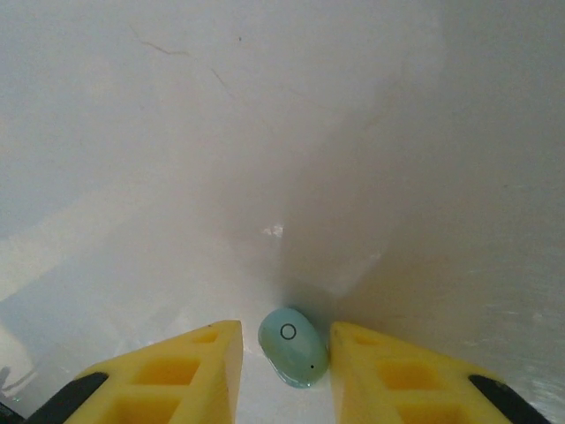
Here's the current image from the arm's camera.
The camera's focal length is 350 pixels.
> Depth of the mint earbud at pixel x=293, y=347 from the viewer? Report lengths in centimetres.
Looks like 9.0 cm.
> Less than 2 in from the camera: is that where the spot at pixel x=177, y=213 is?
no
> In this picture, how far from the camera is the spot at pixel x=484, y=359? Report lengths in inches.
Close to 3.1 in.
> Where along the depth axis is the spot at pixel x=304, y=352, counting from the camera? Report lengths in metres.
It's roughly 0.090 m from the lens.
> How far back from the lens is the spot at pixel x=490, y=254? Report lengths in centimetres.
Somewhere near 6.6 cm.
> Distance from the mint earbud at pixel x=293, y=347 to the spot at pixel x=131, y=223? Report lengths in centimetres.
Roughly 6.6 cm.
